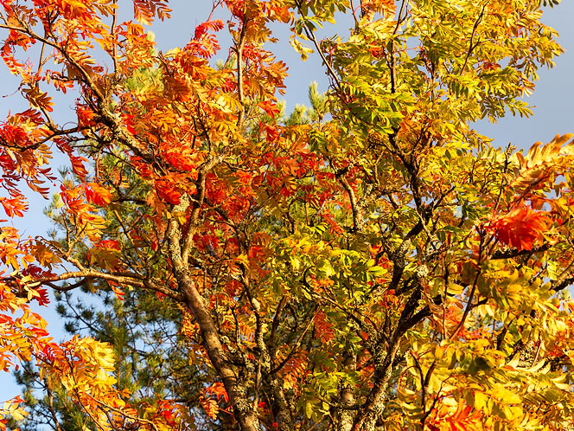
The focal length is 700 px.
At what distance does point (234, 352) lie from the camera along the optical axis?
24.2ft

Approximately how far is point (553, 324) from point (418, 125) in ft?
7.53

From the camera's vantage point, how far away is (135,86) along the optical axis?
10.1 meters

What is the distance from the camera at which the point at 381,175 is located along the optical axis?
22.0 ft

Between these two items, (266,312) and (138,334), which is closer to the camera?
(266,312)

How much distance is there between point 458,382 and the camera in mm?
4163

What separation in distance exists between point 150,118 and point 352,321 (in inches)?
106

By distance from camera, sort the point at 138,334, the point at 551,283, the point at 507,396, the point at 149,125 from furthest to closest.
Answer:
1. the point at 138,334
2. the point at 149,125
3. the point at 551,283
4. the point at 507,396

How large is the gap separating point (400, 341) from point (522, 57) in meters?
3.07

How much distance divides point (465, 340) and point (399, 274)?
74.8 inches

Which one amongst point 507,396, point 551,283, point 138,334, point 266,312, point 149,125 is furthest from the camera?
point 138,334

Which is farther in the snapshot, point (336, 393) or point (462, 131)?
point (336, 393)

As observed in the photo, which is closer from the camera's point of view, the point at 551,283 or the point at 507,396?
the point at 507,396

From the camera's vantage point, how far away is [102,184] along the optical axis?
6.92 meters

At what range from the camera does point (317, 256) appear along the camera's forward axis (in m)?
5.90

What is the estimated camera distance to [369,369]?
8.03m

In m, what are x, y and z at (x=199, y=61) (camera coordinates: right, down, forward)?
(-0.81, -1.41, 6.32)

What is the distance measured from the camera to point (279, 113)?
823 centimetres

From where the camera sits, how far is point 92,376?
217 inches

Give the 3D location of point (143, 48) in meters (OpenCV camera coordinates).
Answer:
(-1.34, -1.55, 6.40)

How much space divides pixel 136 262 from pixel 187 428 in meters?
2.28

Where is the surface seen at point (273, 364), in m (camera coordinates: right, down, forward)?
(-0.15, 1.65, 7.93)

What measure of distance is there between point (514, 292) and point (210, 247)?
5267 millimetres
